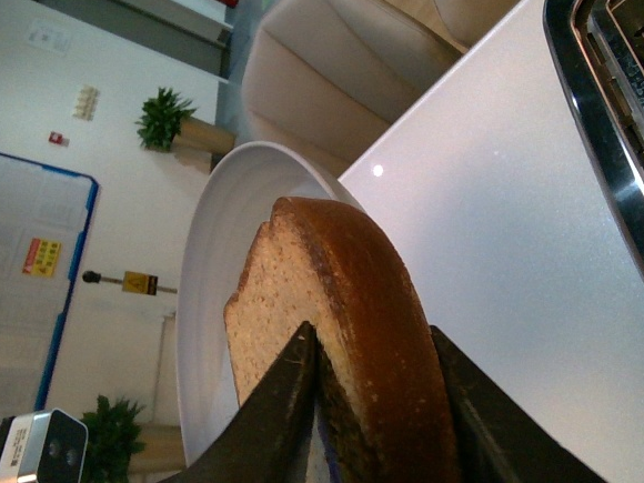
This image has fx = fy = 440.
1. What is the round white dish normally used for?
Serving or holding food
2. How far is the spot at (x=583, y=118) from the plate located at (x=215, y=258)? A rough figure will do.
8 inches
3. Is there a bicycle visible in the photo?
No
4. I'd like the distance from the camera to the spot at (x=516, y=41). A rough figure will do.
20 inches
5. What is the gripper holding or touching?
A piece of bread
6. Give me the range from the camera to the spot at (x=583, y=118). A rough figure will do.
8 inches
